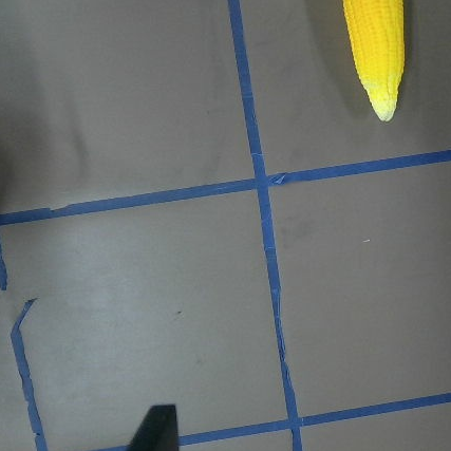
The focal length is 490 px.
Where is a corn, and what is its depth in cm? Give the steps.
Location: (373, 3)
Edge pixels: (353, 52), (404, 49)
Apparent size = √((404 − 353)² + (52 − 49)²) = 51 px
True size ≈ 4.1 cm
Distance = focal length × true size ÷ apparent size = 490 × 4.1 ÷ 51 = 39.4 cm
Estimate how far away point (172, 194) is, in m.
0.45
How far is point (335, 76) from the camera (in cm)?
43.9
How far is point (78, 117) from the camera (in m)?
0.43
